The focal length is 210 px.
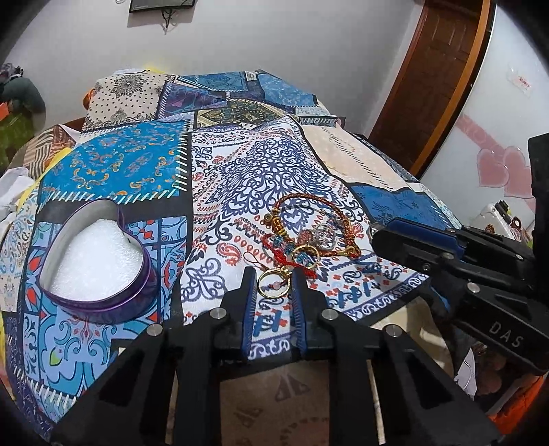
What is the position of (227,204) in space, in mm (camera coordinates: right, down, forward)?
(-37, -13, 162)

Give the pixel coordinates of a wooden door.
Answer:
(436, 69)

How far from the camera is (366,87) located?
1.608 meters

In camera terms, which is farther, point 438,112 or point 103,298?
point 438,112

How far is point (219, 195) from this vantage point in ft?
0.626

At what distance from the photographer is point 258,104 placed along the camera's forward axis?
469mm

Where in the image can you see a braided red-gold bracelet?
(310, 201)

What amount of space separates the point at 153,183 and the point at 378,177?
0.312m

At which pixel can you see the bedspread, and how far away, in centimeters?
[260,164], 19.6 centimeters

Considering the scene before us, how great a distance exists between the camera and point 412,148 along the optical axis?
1495 mm

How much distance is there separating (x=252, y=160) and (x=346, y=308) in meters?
0.164

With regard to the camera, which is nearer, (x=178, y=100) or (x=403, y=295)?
(x=403, y=295)

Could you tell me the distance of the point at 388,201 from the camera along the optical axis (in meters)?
0.207

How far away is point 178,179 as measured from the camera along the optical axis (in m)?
0.222

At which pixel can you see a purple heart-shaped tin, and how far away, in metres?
(102, 305), 0.089 metres

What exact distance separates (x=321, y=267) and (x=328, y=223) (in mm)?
46

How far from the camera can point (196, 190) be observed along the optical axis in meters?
0.218

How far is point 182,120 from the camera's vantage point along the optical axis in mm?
367

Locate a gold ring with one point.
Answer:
[272,286]

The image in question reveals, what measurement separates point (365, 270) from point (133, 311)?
16.2 cm

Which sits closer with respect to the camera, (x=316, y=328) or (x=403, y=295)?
(x=316, y=328)

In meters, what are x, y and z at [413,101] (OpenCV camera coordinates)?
(1.258, -1.090, 1.374)
